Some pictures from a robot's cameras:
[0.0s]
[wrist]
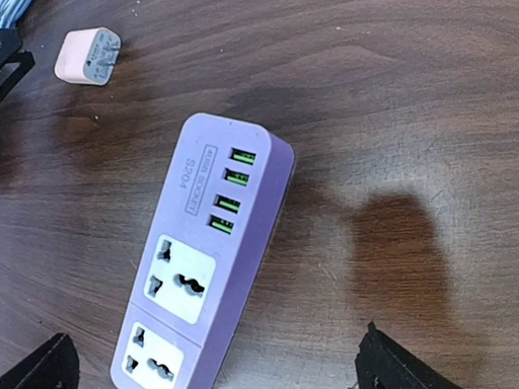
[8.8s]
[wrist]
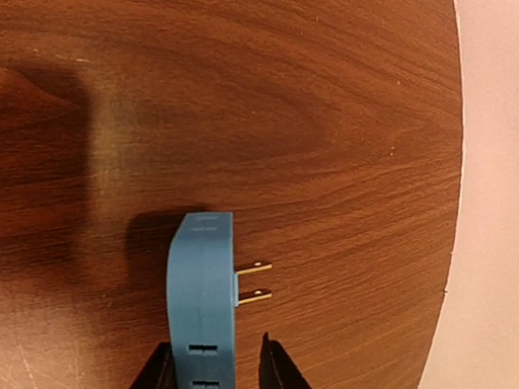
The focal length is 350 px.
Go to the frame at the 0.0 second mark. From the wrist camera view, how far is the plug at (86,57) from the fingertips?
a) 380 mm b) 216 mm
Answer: b) 216 mm
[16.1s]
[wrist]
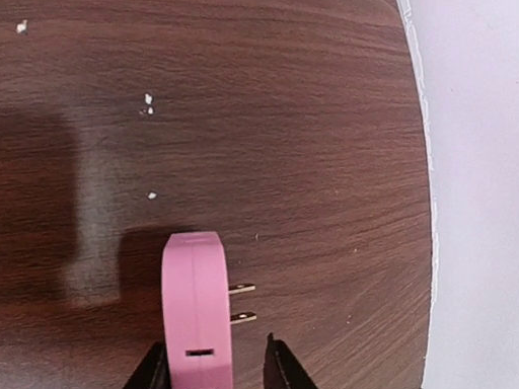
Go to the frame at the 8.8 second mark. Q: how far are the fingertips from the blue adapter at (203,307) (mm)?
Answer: 24 mm.
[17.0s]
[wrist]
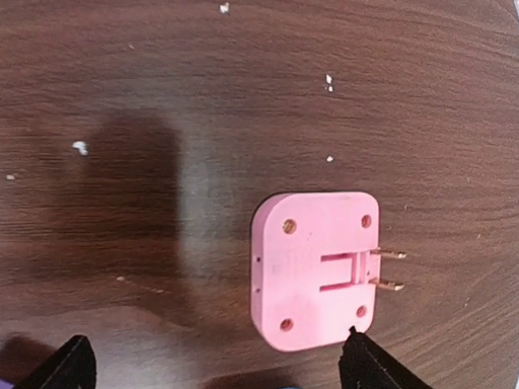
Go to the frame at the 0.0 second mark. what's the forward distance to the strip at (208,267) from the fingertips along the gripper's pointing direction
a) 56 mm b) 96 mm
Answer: a) 56 mm
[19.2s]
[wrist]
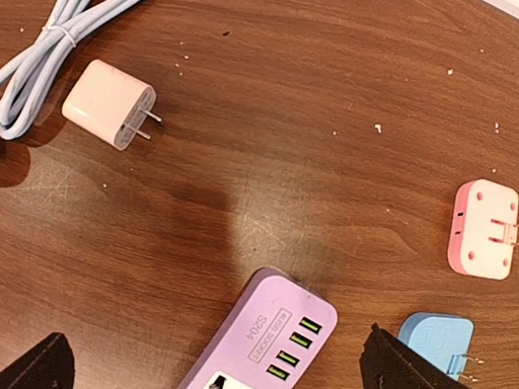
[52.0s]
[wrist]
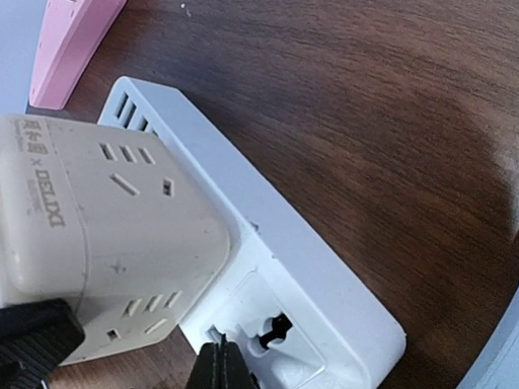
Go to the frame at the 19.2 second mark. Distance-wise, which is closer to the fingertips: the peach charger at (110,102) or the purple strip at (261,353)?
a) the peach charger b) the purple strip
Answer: b) the purple strip
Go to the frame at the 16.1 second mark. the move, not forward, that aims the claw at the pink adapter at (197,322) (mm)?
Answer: Left by 6 mm; up by 19 mm.
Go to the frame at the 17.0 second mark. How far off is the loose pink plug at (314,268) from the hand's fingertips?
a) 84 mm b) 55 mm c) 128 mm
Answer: b) 55 mm
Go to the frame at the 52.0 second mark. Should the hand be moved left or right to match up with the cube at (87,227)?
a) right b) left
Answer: b) left
